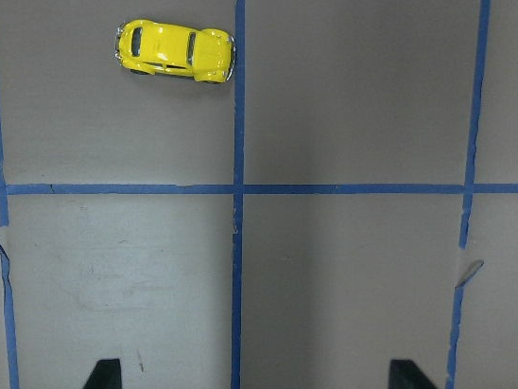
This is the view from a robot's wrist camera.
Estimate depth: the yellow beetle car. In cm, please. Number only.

40.4

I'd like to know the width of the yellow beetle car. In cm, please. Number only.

4.5

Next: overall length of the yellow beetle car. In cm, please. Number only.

11.4

